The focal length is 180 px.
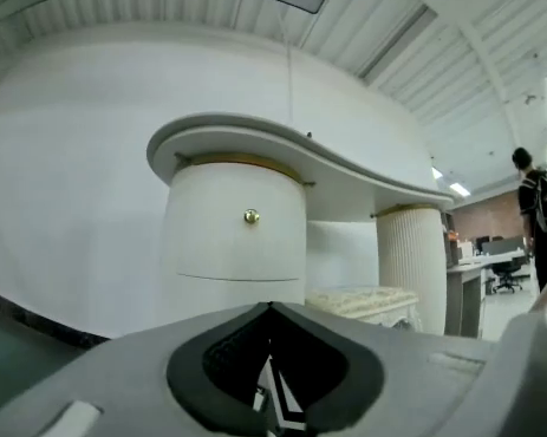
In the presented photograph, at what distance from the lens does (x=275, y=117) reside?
108.4cm

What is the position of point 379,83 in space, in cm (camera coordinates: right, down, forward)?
(123.4, -156.4, 158.7)

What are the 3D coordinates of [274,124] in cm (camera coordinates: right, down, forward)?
(0.2, -17.1, 30.2)

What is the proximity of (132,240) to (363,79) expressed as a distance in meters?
2.710

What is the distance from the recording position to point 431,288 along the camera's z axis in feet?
1.602

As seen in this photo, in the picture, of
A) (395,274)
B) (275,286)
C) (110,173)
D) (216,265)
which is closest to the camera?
(216,265)

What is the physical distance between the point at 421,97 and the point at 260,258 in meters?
3.094

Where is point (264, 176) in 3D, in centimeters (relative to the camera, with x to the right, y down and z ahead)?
(-1.9, -8.5, 35.3)

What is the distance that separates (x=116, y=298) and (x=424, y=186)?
2576 millimetres

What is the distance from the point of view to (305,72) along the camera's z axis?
1345 mm

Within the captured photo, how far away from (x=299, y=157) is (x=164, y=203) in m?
0.682

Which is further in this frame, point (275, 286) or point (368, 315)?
point (368, 315)

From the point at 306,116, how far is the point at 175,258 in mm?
1269

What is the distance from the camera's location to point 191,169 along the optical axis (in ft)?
1.165

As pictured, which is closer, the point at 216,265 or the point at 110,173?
the point at 216,265

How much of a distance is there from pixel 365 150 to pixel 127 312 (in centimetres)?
183.0

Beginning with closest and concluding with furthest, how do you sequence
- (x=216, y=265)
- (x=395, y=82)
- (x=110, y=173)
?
(x=216, y=265) < (x=110, y=173) < (x=395, y=82)

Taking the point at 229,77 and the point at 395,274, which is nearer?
the point at 395,274

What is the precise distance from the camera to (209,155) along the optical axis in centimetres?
35.4

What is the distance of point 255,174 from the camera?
34.7cm

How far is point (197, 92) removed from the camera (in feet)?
3.094

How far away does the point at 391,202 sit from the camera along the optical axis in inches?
22.96

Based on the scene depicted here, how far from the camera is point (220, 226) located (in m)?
0.308
